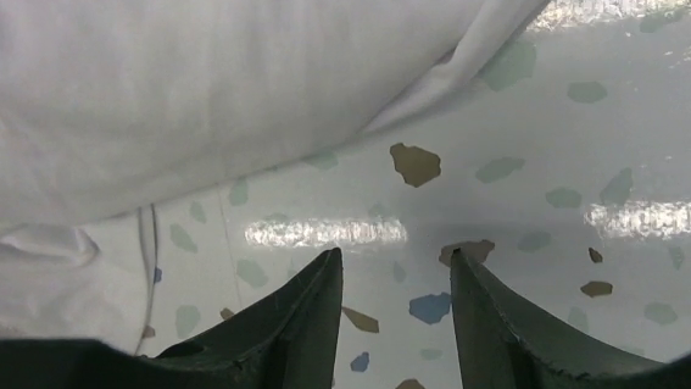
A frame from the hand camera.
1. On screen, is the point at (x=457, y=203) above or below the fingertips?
above
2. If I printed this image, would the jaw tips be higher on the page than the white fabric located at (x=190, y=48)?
no
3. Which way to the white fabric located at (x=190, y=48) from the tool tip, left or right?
left
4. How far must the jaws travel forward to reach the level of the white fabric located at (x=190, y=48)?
36 mm
